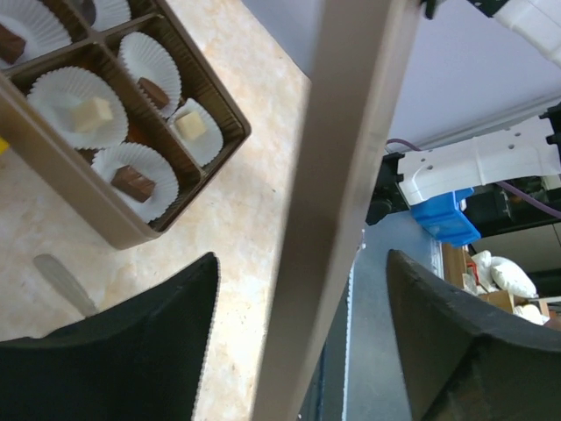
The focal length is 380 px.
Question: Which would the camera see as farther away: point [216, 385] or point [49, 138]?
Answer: point [216, 385]

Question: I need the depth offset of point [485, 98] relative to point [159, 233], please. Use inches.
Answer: approx. 17.8 in

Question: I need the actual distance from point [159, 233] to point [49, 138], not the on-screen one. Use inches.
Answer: approx. 4.2 in

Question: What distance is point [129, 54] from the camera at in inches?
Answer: approx. 15.2 in

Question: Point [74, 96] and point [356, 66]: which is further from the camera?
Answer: point [74, 96]

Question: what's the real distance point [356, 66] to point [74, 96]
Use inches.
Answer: approx. 12.4 in

